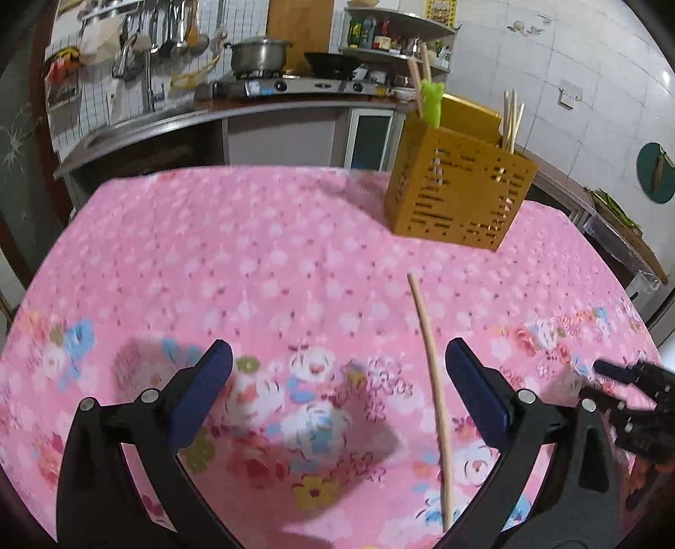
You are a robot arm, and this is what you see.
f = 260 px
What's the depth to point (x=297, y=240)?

I'd estimate 25.3 centimeters.

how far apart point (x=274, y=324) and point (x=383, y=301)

They're about 9.0 centimeters apart.

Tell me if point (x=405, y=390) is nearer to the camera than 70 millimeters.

No.

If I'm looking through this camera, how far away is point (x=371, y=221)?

Looks like 29.7 centimeters.

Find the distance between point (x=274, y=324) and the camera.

Depth: 18.4 centimeters.

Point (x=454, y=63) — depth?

Maybe 121.5 centimeters.

